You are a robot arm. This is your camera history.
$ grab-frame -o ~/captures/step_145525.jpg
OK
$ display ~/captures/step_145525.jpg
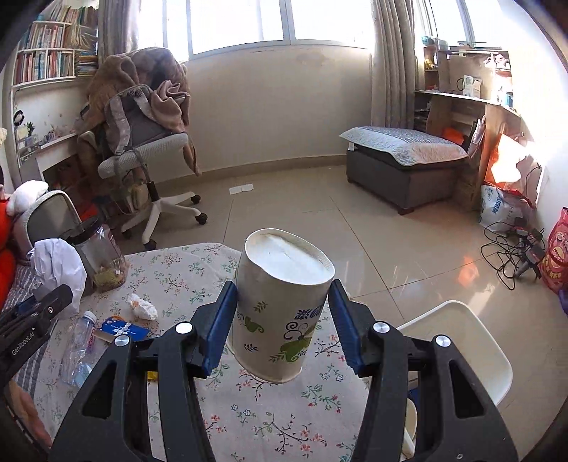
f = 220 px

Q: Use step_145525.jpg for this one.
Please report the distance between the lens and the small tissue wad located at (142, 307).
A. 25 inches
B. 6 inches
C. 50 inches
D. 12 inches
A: D. 12 inches
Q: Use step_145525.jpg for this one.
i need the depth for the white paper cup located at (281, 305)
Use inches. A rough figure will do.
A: 4 inches
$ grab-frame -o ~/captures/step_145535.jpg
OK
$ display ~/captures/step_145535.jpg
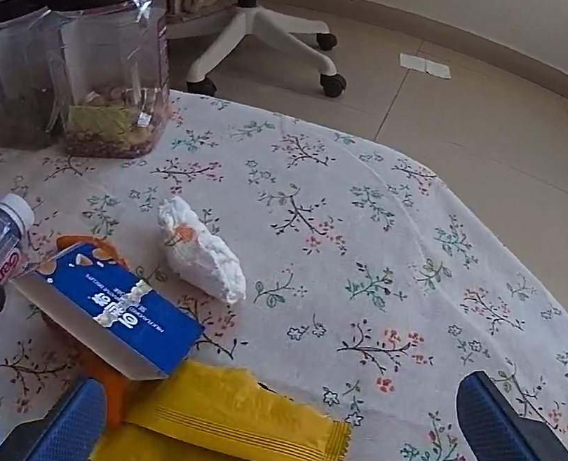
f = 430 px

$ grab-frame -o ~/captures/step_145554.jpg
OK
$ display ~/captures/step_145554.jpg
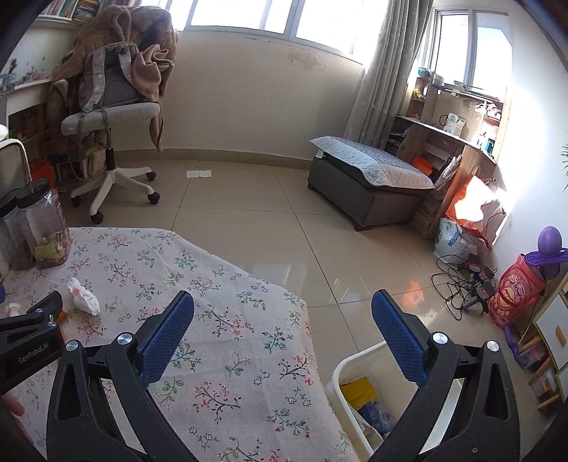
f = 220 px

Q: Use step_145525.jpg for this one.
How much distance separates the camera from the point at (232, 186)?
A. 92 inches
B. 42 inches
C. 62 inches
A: C. 62 inches
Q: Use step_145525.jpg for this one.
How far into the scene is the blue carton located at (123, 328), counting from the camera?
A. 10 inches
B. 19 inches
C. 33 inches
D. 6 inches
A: A. 10 inches
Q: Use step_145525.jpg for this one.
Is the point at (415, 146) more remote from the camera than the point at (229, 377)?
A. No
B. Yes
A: B. Yes
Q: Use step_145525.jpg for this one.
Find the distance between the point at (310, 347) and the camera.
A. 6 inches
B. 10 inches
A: B. 10 inches
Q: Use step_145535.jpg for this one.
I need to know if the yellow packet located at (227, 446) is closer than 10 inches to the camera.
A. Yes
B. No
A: A. Yes
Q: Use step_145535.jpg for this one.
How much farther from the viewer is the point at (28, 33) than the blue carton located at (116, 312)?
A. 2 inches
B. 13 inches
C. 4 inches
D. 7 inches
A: C. 4 inches
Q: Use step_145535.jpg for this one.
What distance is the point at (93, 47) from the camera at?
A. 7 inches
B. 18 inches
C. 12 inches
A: C. 12 inches
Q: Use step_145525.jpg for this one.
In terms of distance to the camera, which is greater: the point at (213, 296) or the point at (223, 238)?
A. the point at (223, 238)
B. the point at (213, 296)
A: A. the point at (223, 238)
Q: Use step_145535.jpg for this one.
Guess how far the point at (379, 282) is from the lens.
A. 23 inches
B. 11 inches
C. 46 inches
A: B. 11 inches
